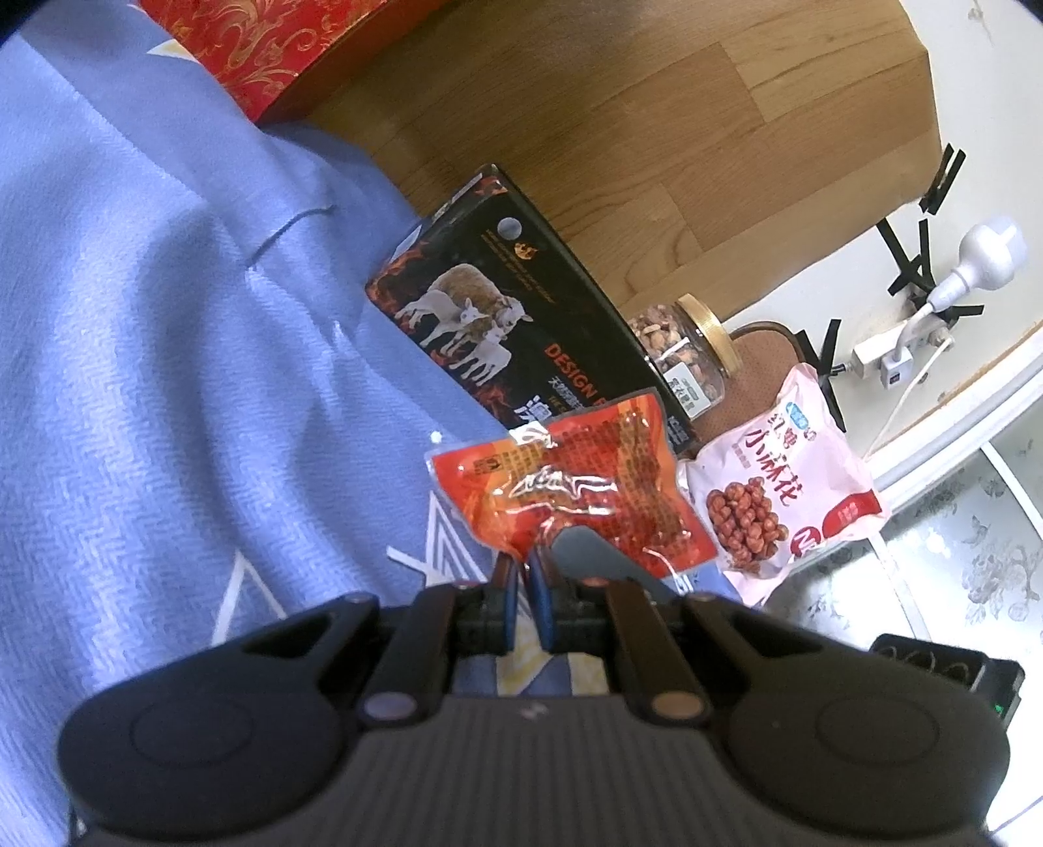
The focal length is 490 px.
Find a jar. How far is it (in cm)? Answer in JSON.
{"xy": [686, 342], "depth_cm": 40.0}
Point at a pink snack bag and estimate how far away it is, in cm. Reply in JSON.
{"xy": [780, 487], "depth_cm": 50.1}
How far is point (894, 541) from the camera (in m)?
0.63
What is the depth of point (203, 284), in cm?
12.0
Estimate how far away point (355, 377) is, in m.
0.17
